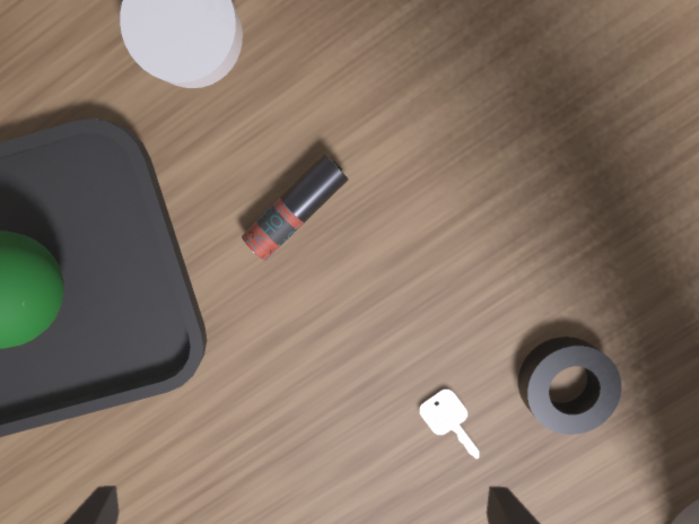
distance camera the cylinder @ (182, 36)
about 33.2 cm

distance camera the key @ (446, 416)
about 41.8 cm

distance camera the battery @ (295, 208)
about 36.9 cm

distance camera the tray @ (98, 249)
about 38.3 cm

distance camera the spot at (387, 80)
about 37.9 cm

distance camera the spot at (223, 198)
about 38.6 cm

